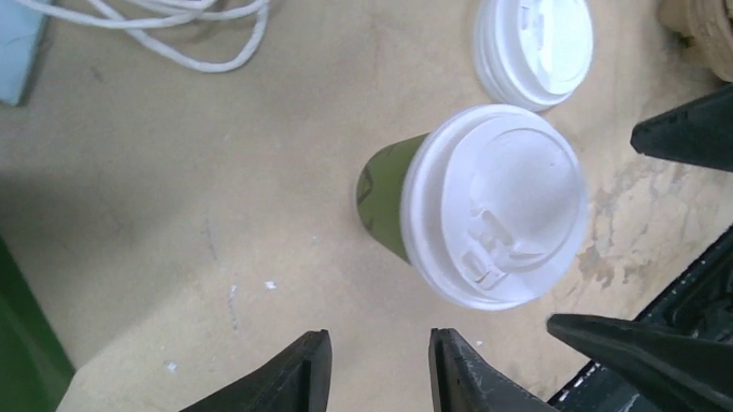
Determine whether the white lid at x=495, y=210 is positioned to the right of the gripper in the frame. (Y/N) Y
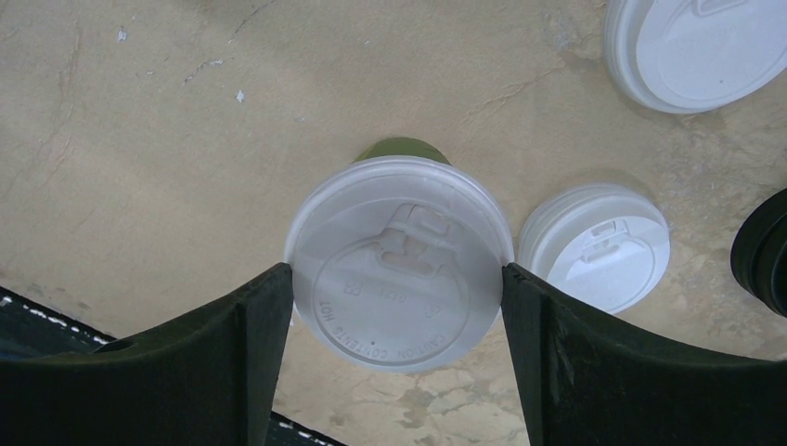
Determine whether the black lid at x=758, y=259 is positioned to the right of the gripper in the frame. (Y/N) Y
